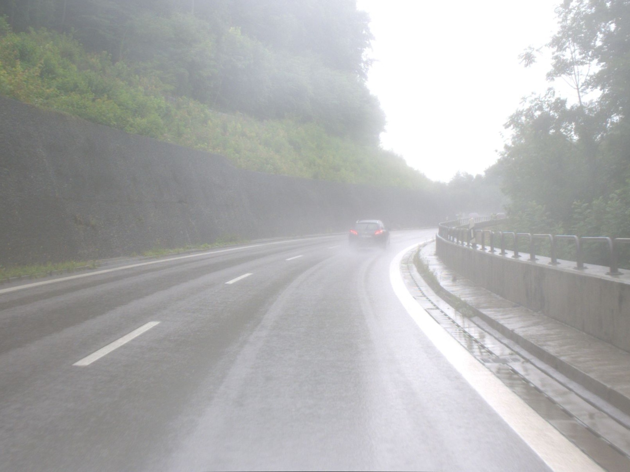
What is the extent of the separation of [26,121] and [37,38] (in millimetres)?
29744

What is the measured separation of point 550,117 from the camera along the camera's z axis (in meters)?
43.4

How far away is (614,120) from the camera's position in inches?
1634

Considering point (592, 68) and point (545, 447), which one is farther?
point (592, 68)

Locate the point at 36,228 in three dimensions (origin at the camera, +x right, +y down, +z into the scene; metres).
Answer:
(-7.40, -0.19, 35.77)

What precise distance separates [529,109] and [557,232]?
4.35m

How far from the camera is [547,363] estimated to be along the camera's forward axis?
1418 centimetres

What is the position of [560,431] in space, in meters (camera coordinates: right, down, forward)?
(1.78, 1.40, 9.78)

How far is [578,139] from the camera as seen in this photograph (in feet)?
143

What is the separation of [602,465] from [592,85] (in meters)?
36.1

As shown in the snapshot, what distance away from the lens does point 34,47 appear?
6716cm

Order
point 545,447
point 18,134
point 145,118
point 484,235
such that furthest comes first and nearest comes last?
point 145,118 > point 18,134 > point 484,235 > point 545,447

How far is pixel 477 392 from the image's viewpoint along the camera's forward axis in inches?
470

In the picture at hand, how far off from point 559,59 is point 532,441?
3533cm

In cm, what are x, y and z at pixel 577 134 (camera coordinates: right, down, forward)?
(846, -324, 4351)

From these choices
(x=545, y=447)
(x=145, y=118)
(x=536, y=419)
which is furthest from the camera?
(x=145, y=118)

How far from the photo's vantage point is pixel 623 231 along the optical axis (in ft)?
119

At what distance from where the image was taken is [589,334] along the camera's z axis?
15.8 meters

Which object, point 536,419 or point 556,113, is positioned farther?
point 556,113

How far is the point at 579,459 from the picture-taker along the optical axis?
8.65 meters

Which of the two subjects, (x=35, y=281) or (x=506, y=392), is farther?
(x=35, y=281)

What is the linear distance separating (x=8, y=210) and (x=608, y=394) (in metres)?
24.6

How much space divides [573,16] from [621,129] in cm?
443
